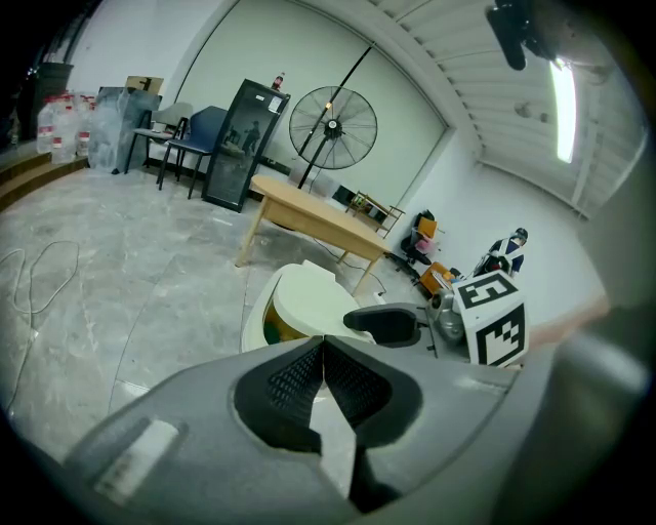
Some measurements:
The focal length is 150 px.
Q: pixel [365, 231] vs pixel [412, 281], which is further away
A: pixel [412, 281]
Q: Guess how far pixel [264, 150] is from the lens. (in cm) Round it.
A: around 114 cm
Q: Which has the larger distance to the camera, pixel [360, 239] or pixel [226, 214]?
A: pixel [226, 214]
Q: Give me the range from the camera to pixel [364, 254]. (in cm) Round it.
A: around 97 cm
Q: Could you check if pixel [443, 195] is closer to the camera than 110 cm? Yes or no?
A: no
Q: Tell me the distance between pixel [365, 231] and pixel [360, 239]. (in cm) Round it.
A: around 26 cm
